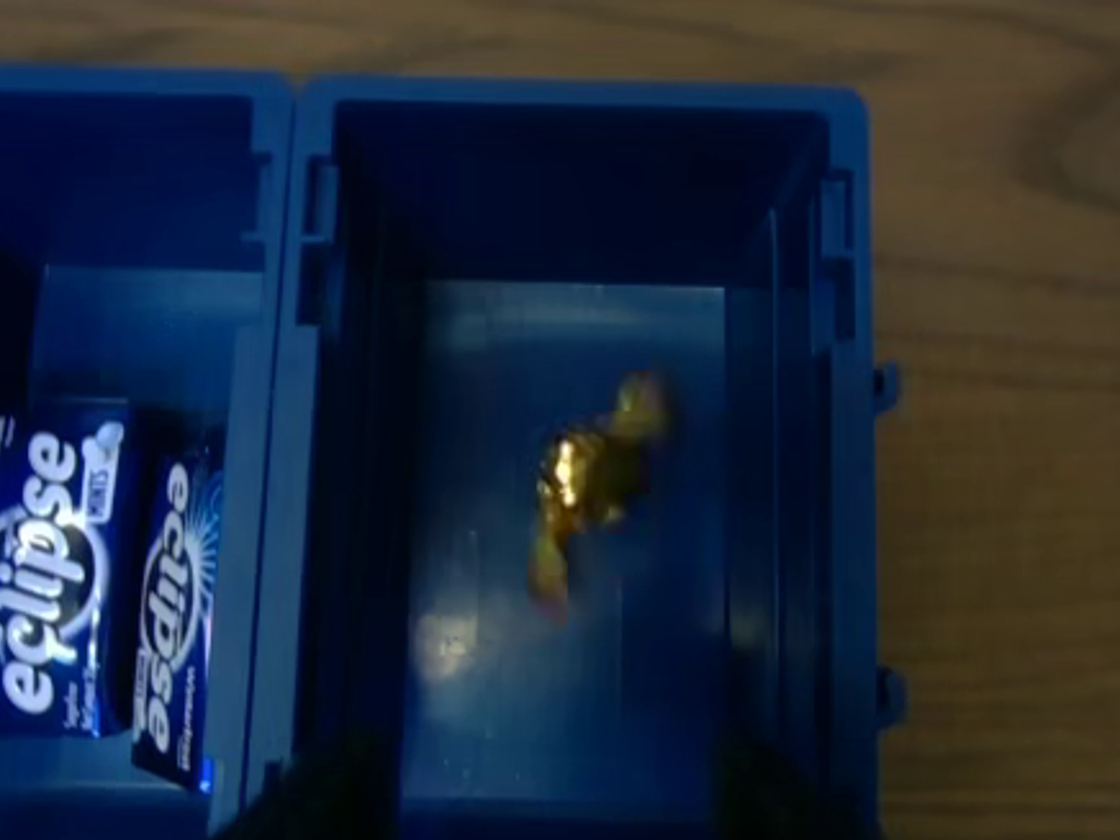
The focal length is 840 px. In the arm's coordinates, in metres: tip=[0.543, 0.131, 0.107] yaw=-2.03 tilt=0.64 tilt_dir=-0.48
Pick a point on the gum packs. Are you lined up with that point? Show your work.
Gum packs: at (80, 604)
Where the gripper would land, going straight down: (558, 654)
Error right in the image ≈ -0.107 m
Error up in the image ≈ 0.009 m
Image right, in the arm's axes = (cos(yaw), sin(yaw)) = (cos(-2.03), sin(-2.03)) = (-0.443, -0.896)
Image up, in the arm's axes = (-sin(yaw), cos(yaw)) = (0.896, -0.443)
Move = error right × image right + error up × image up = -0.107 × (-0.443, -0.896) + 0.009 × (0.896, -0.443) = (0.055, 0.092) m
Target = tip + move = (0.543, 0.131) + (0.055, 0.092) = (0.598, 0.223) m
Length of the move = √(0.055² + 0.092²) = 0.107 m
Lined up (within 0.02 m)? 0.107 ≥ 0.02, so no
